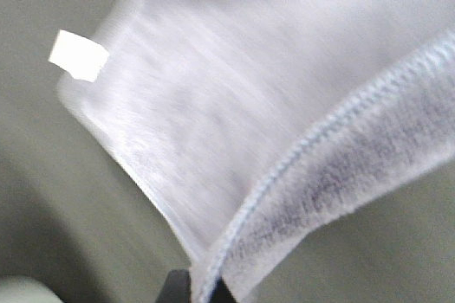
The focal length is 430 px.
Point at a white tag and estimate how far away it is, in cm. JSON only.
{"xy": [80, 54], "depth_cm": 32.2}
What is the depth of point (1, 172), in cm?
35.3
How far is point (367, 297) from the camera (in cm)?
27.3
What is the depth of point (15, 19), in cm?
34.2
